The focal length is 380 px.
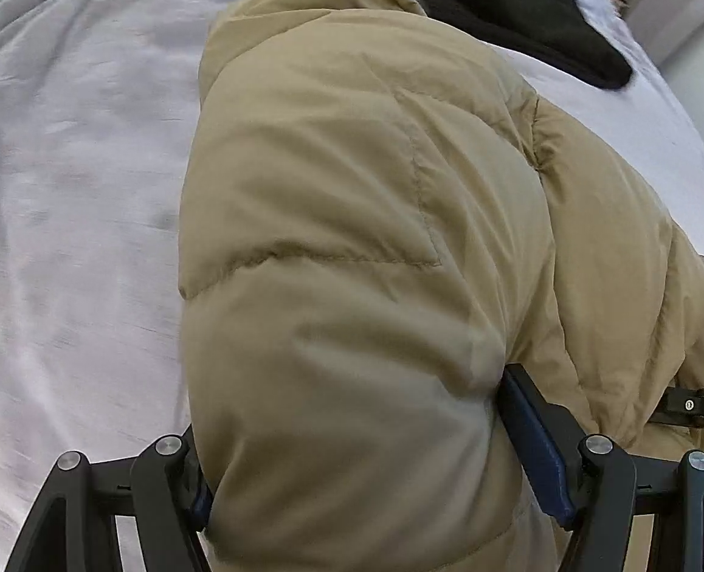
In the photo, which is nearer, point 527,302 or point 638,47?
point 527,302

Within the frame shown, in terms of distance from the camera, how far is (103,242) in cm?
23.2

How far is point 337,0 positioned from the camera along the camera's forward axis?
0.138m

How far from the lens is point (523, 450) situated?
0.275 feet

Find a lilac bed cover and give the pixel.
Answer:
[34,194]

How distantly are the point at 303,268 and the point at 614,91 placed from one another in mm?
803

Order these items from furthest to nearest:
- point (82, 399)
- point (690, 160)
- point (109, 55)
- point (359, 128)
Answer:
point (690, 160)
point (109, 55)
point (82, 399)
point (359, 128)

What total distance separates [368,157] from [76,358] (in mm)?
231

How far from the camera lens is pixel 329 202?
9.7 cm

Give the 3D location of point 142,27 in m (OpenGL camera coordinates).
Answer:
(-0.255, 0.295, -0.313)

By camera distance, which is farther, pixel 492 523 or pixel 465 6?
pixel 465 6

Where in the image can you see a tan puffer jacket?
[368, 219]

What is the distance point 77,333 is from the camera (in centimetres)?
20.6

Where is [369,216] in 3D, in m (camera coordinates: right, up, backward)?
(0.004, 0.018, -0.097)

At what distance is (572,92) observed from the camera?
47.6cm

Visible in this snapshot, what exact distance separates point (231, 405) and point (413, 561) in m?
0.060

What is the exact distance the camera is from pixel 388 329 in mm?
91

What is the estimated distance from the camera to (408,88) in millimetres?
116

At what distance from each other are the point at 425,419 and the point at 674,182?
28.86 inches

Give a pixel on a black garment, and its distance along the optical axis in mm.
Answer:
(513,13), 447 mm
